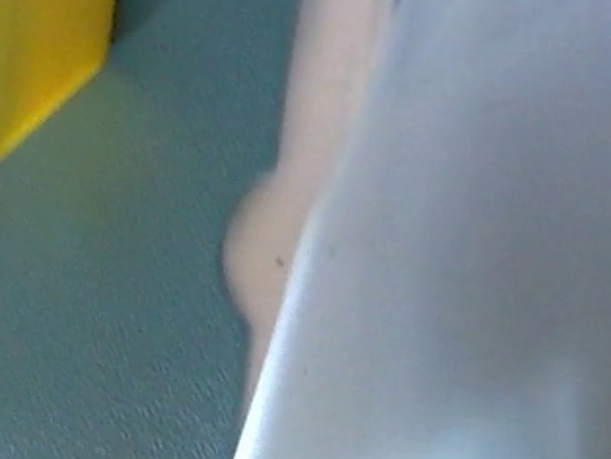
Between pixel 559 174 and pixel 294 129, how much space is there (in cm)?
3.8

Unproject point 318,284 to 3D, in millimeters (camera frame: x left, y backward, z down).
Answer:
(-2, -109, 8)

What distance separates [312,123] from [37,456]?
0.076m

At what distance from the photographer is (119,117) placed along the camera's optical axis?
0.127 metres

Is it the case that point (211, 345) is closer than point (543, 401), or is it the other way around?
point (543, 401)

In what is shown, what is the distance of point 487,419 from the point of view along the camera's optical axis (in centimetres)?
9.8

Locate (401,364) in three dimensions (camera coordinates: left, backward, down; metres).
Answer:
(-0.013, -0.103, 0.019)

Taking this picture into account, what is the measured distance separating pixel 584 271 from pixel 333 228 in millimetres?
34

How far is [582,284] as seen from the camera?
0.095 metres

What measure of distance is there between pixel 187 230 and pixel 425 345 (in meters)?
0.042

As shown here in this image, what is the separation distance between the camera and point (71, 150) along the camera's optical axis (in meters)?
0.131

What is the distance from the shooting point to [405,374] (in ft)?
0.338

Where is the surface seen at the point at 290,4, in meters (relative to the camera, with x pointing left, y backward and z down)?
(0.002, -0.114, -0.032)

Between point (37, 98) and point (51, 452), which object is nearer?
point (37, 98)

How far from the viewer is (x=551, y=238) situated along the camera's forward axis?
97 mm

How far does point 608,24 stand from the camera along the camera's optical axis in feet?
0.312

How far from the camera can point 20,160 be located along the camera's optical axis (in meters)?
0.135

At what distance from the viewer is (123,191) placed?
0.126 m

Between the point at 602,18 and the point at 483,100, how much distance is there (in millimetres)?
17

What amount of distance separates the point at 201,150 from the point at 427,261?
40 millimetres

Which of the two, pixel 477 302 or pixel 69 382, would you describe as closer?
pixel 477 302
